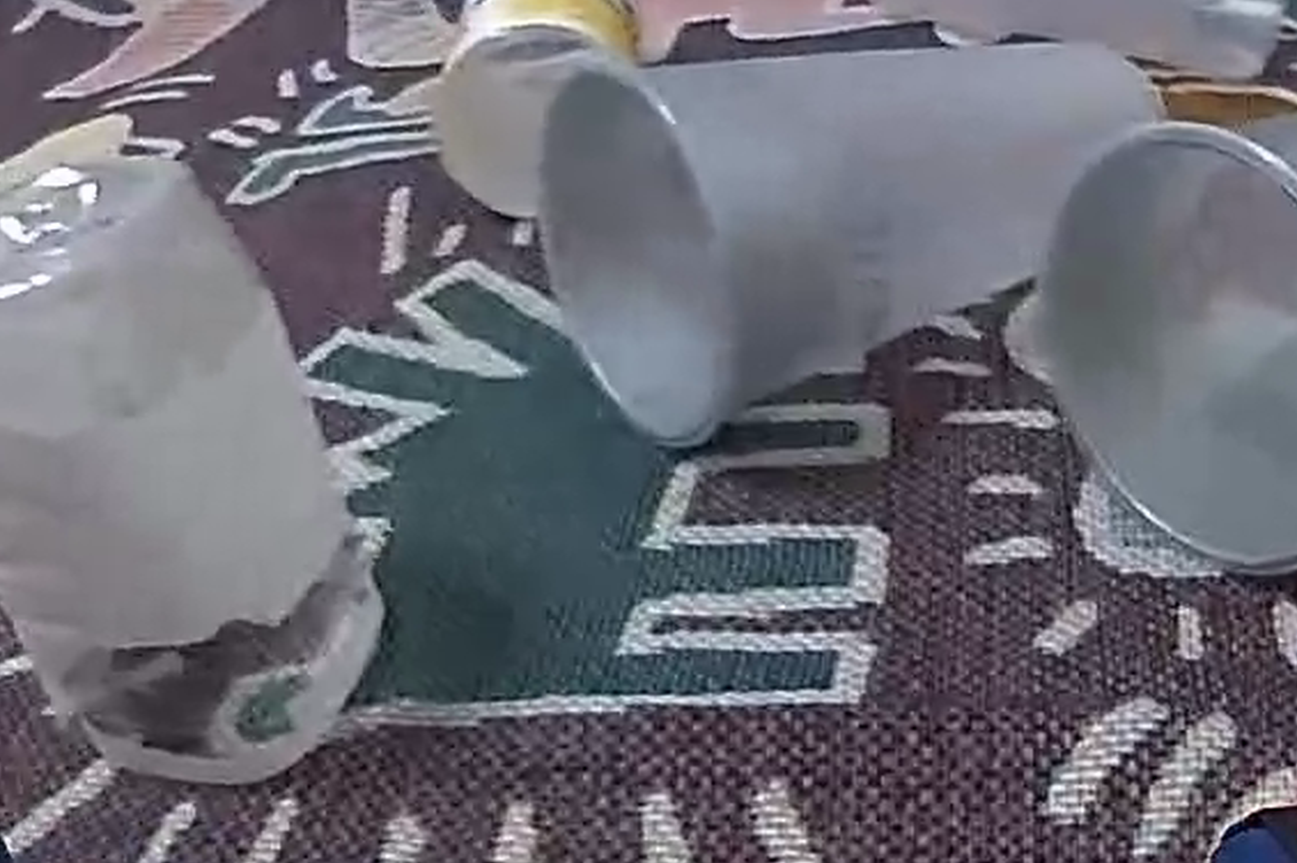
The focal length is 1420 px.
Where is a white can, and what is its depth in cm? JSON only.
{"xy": [552, 3], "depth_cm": 41.3}
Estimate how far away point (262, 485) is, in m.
0.242
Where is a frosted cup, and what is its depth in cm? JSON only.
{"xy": [742, 221], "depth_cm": 27.8}
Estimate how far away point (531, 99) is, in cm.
40.7
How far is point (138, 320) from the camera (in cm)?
22.0
